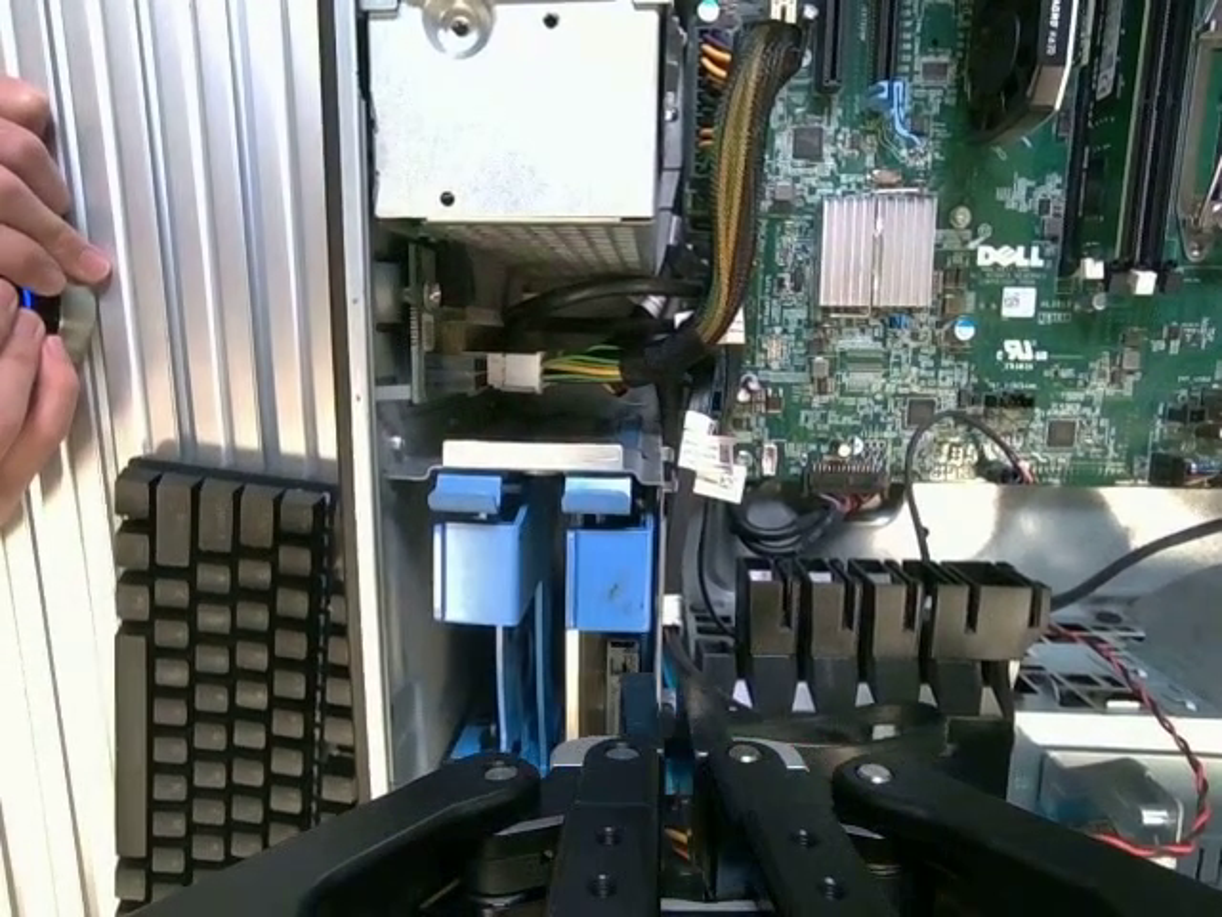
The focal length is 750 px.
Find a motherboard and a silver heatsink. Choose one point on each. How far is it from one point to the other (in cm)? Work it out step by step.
Motherboard: pixel (957, 256), depth ≈ 30.1 cm
Silver heatsink: pixel (875, 253), depth ≈ 29.5 cm
Gap across the image ≈ 3.6 cm
Depth gap = 30.1 - 29.5 = 0.6 cm
Total distance = √(gap across the image² + depth gap²) = √(3.6² + 0.6²) = 3.6 cm
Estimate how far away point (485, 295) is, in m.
0.227
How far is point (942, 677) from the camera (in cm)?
25.0
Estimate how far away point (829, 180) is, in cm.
30.0
